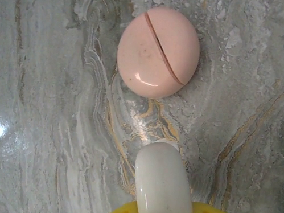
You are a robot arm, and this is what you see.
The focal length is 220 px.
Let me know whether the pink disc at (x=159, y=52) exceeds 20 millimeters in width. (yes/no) yes
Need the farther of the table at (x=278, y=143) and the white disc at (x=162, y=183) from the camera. The table, I'd say.
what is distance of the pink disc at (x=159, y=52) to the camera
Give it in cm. That's 11.6 centimeters.
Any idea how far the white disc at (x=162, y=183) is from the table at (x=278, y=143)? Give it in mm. Estimated: 66 millimeters.
